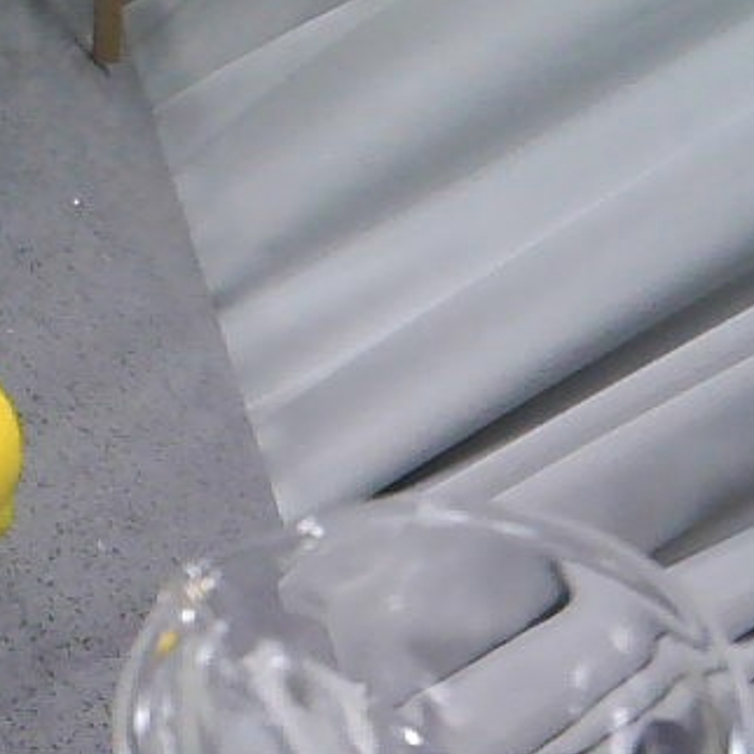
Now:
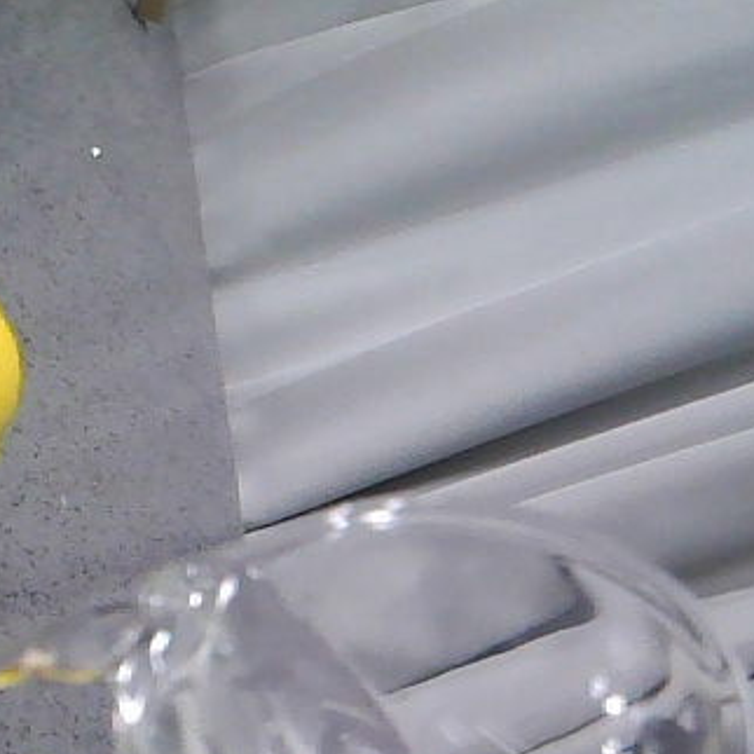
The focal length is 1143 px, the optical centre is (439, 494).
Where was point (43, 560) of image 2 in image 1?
[88, 606]
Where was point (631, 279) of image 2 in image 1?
[621, 223]
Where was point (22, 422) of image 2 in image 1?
[46, 477]
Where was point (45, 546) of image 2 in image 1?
[88, 592]
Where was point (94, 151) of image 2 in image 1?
[75, 200]
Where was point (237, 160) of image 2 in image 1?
[218, 181]
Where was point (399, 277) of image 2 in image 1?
[395, 265]
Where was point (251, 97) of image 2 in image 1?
[221, 116]
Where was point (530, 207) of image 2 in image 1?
[512, 170]
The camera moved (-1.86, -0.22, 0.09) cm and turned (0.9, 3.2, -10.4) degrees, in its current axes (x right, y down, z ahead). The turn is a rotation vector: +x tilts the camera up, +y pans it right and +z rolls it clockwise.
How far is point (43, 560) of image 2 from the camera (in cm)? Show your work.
Match in image 1: (88, 606)
Lens distortion: small
Without the rotation = (88, 606) rotated by (-0.9, -3.2, 10.4) degrees = (0, 554)
Parallax in x = 0 - 43 = -43 px
Pixels from centre = 0 - 439 = -439 px
Depth = (focal length × move right - pixels from centre × move ahead) / parallax = (1143 × (-1.86) - (-439) × 0.09) / (-43) = (-2125.98 - (-39.51)) / (-43) = -2086.47 / (-43) = 48.5 cm
